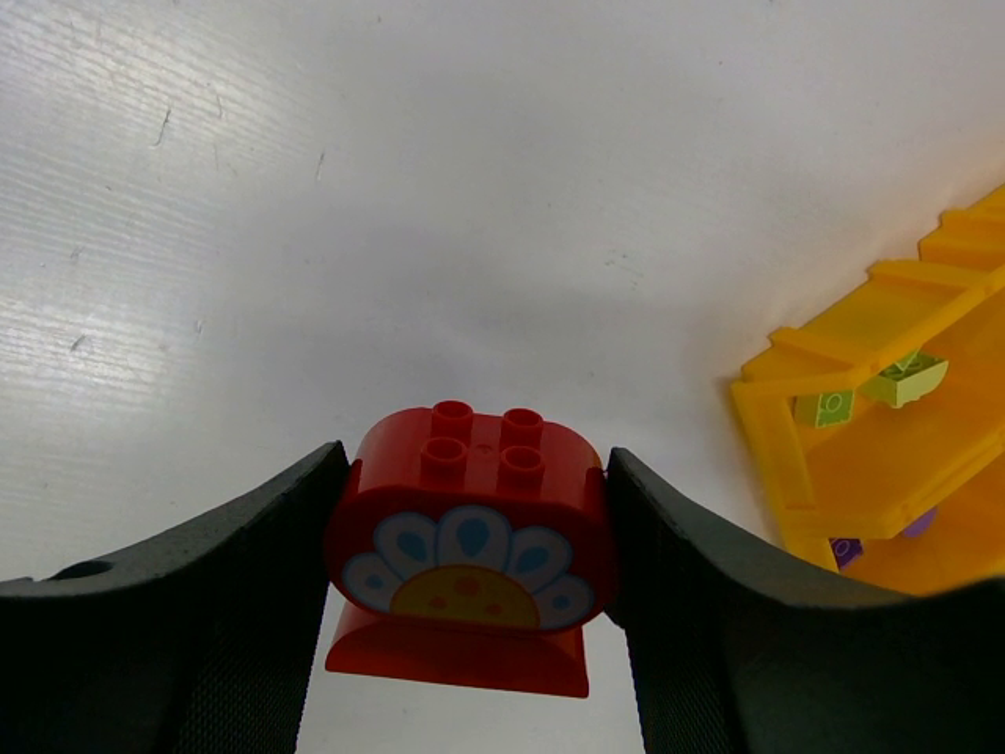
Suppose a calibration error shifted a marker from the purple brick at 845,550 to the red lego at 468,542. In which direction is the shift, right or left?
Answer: left
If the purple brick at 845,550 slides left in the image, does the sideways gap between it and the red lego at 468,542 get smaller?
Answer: yes
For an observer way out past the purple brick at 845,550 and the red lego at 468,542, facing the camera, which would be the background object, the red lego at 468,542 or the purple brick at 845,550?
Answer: the red lego
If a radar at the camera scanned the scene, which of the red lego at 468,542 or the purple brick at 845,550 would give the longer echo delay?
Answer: the purple brick
